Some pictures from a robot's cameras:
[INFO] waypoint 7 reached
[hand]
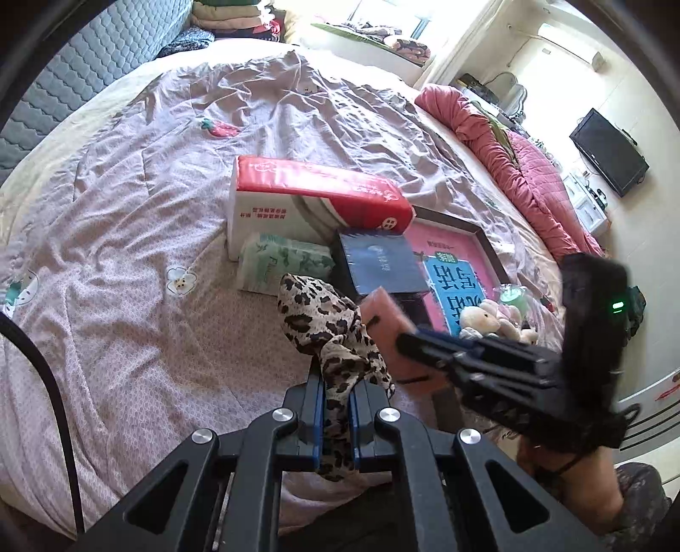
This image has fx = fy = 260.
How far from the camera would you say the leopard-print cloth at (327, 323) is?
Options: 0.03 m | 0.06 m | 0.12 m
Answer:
0.12 m
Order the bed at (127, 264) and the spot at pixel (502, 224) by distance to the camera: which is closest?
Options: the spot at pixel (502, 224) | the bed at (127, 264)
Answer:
the bed at (127, 264)
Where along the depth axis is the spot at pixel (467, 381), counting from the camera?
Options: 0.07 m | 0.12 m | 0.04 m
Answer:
0.12 m
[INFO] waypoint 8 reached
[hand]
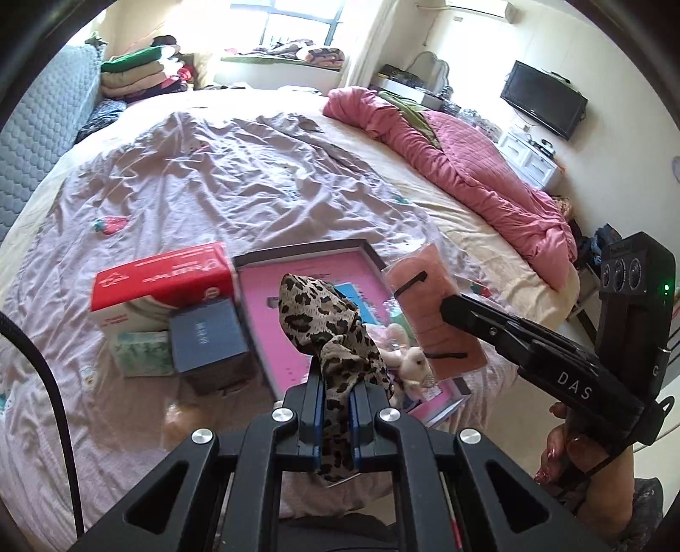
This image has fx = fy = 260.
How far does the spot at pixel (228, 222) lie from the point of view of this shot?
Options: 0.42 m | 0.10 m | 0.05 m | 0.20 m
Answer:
0.42 m
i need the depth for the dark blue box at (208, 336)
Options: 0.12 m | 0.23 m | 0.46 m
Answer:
0.23 m
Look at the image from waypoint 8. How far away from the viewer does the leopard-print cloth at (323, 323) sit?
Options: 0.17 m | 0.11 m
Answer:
0.11 m
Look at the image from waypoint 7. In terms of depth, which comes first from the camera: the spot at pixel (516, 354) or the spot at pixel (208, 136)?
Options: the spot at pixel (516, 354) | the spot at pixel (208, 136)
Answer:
the spot at pixel (516, 354)
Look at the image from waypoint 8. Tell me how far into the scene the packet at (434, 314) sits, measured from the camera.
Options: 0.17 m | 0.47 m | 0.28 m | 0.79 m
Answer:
0.17 m
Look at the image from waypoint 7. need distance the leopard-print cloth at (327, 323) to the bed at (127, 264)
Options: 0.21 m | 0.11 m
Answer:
0.21 m
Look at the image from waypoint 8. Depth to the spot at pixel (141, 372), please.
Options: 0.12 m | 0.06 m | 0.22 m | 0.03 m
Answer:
0.22 m
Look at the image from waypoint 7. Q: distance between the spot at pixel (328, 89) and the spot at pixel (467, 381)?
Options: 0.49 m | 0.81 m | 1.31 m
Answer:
0.81 m
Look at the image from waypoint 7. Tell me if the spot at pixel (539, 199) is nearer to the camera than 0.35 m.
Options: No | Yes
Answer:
No
